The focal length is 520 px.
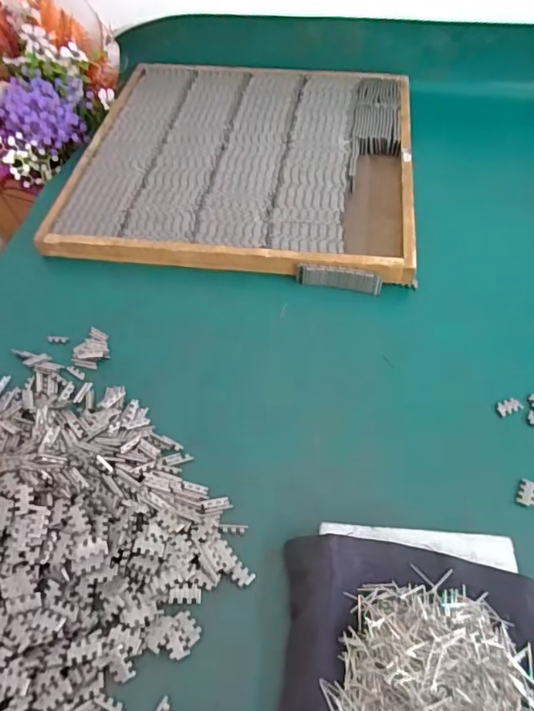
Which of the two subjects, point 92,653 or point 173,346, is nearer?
point 92,653

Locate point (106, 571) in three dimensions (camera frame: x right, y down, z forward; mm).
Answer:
(-111, 150, 364)

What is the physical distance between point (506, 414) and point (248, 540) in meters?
0.244

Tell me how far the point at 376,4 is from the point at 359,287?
43.1cm

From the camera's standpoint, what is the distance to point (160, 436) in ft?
1.431

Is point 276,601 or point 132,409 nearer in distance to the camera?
point 276,601

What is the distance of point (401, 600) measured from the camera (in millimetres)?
345

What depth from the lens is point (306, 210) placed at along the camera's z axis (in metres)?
0.572

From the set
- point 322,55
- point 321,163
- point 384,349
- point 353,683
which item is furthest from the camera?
point 322,55

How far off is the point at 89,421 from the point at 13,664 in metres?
0.178

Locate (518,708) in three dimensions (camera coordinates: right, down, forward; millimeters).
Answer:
(150, 211, 312)

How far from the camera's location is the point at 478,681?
1.028ft

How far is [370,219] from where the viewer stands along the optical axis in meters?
0.600

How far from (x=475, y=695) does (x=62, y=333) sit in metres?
0.440

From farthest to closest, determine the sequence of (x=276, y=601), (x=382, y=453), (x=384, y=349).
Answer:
1. (x=384, y=349)
2. (x=382, y=453)
3. (x=276, y=601)

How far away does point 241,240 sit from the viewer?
1.788 feet

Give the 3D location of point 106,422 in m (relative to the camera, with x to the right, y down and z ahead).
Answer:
(-0.134, 0.056, 0.436)

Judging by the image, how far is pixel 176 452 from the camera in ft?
1.405

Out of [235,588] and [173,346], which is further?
[173,346]

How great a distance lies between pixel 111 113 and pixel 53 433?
0.469 meters

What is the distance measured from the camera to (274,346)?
1.627 feet

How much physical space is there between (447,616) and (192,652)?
0.548 feet

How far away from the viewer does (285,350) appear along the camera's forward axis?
0.493m
